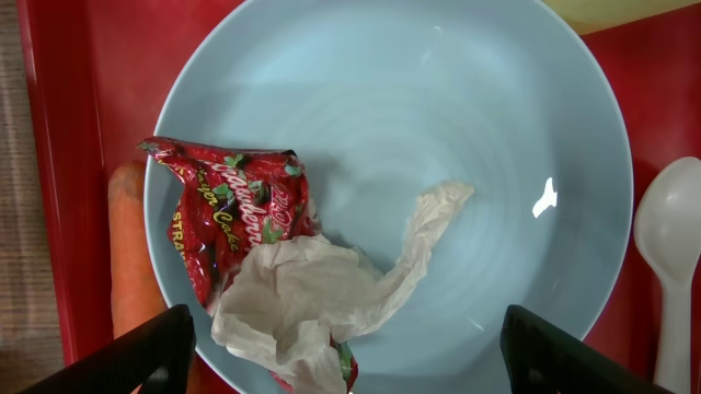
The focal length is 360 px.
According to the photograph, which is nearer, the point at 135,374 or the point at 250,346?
the point at 135,374

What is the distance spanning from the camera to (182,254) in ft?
0.40

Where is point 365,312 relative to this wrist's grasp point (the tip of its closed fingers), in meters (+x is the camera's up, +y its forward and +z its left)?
(-0.007, 0.031, -0.006)

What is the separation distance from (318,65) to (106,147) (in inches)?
3.67

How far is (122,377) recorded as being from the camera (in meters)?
0.07

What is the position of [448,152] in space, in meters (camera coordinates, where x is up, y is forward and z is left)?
(0.019, 0.149, -0.041)

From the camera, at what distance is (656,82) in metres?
0.15

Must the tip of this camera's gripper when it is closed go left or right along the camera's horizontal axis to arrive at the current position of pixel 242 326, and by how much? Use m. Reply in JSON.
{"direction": "left", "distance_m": 0.033}

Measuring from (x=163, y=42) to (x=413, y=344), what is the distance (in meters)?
0.17

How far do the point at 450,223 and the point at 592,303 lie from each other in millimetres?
63

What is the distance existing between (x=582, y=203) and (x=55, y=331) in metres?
0.23

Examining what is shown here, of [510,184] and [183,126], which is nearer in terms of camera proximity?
[183,126]

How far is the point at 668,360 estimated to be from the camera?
0.16 m

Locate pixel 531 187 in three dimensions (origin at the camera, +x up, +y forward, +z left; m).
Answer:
(0.005, 0.152, -0.078)

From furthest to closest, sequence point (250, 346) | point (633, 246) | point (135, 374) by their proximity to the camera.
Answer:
point (633, 246)
point (250, 346)
point (135, 374)

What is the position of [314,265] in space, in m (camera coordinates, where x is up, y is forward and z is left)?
(-0.025, 0.130, 0.013)

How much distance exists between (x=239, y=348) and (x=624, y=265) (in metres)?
0.17

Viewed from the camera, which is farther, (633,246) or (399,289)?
(633,246)

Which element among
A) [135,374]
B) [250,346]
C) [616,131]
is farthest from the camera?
[616,131]

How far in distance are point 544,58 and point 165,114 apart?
5.57 inches

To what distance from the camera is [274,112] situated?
0.14 meters

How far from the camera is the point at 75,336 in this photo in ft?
0.45

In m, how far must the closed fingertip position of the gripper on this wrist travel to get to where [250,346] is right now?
0.04

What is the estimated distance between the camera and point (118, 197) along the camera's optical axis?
131 mm

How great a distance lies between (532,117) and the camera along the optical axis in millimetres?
146

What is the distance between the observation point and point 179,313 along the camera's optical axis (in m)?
0.09

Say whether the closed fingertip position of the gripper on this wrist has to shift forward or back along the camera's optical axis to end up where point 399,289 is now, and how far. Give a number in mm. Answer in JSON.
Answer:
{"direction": "forward", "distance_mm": 40}
